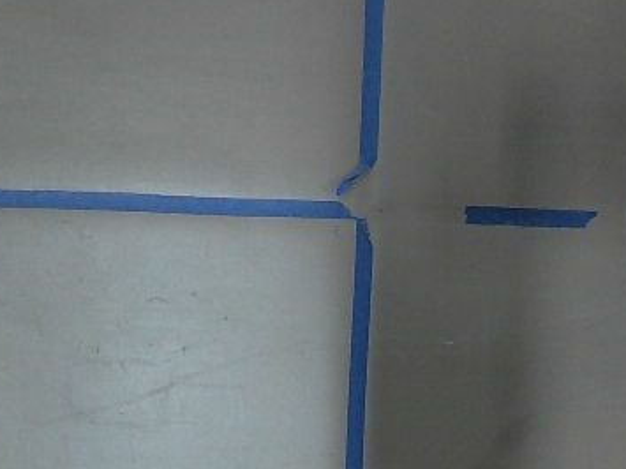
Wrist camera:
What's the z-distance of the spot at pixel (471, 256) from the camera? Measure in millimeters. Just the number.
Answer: 461
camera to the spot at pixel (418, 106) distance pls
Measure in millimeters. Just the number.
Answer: 452
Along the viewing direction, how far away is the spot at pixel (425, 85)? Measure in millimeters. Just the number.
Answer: 451
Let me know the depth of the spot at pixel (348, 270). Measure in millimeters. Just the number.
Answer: 464
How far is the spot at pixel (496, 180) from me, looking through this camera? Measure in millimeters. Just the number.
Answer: 456
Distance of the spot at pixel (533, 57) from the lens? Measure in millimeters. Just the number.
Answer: 447
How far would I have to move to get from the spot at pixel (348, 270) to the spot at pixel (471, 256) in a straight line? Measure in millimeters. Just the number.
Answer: 71
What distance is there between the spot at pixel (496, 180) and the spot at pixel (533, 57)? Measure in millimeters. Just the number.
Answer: 70
